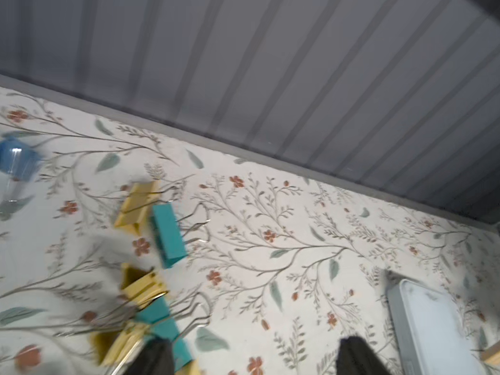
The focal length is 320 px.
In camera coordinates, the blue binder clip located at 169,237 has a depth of 287 millimeters.
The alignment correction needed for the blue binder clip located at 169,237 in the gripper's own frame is 72 millimeters left and 92 millimeters down.
